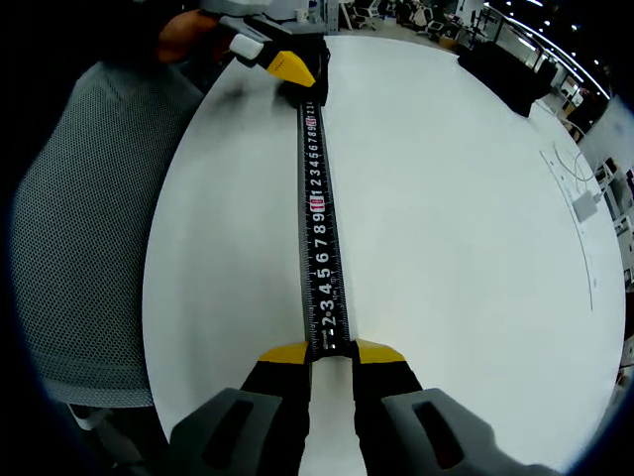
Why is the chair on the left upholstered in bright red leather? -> It isn't; the chair on the left is covered in grey mesh.
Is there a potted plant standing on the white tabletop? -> No, there isn't.
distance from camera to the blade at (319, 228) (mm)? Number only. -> 142
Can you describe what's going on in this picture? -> A gripper with yellow-tipped fingers holds the end of a black measuring tape stretched across a white tabletop, while a hand is near another yellow-tipped device at the far end. A grey mesh chair sits to the left, and an office-like room with chairs and ceiling lights is visible in the background.
